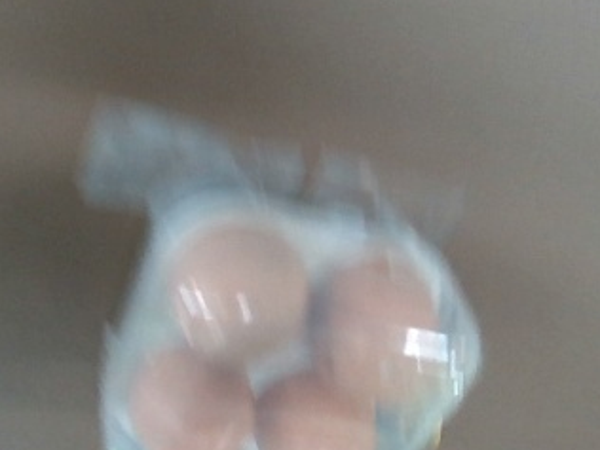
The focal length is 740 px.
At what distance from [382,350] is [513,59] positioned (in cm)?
10.3

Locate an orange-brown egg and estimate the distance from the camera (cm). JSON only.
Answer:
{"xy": [240, 287], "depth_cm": 21.1}

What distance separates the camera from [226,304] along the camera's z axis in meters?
0.210

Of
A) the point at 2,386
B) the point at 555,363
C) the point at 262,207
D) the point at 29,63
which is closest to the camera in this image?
the point at 29,63

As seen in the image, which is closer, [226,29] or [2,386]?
[226,29]

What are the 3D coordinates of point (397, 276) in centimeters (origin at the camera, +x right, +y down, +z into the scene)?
(3.1, 1.7, 24.1)

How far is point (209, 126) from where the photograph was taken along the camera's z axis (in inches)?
9.24

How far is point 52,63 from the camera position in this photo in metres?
0.211

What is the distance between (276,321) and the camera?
218 mm

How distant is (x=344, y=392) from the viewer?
24.0 cm

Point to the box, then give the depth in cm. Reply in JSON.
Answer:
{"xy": [291, 363], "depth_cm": 23.7}

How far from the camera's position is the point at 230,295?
0.688ft

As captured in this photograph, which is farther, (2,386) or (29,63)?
(2,386)

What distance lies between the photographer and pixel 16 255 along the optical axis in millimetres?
238

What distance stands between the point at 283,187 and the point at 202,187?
28mm

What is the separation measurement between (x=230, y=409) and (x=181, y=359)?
0.075ft

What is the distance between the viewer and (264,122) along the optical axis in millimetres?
239

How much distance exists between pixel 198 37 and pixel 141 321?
9.1cm

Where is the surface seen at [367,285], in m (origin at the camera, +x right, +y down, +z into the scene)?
(0.021, 0.019, 0.236)
